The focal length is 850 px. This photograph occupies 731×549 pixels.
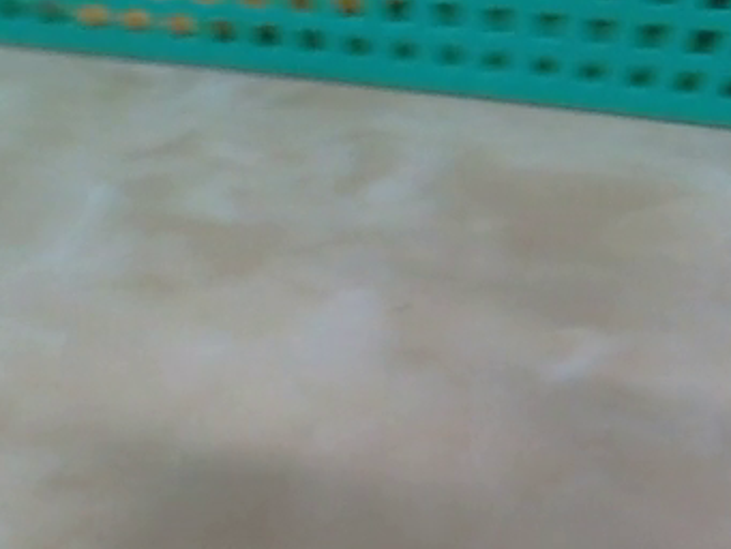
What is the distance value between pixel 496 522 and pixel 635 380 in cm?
4.1

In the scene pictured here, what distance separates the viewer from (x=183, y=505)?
160 millimetres

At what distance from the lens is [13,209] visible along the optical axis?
207 millimetres

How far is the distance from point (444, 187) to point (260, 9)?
0.056m

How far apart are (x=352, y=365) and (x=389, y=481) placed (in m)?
0.027

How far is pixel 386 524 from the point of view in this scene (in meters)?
0.153

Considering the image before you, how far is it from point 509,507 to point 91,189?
4.85 inches

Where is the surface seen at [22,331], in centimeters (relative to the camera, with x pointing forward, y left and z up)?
(18.6, 7.2, -1.3)

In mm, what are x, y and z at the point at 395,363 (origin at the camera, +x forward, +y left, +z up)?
(173, -6, -18)

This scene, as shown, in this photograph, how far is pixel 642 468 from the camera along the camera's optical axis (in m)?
0.154

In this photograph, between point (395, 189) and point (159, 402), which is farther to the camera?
point (395, 189)

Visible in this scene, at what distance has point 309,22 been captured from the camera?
0.196 m

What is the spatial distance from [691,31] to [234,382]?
0.389 ft

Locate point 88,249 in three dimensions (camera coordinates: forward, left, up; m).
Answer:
(0.198, 0.061, 0.005)

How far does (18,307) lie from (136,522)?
0.059 m

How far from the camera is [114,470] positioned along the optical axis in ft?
0.542

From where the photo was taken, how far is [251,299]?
7.30 inches

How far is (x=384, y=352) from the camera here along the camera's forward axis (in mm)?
174

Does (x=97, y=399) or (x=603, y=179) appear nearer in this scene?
(x=97, y=399)

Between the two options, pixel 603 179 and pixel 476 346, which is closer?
pixel 476 346

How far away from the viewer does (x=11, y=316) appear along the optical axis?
0.189 meters
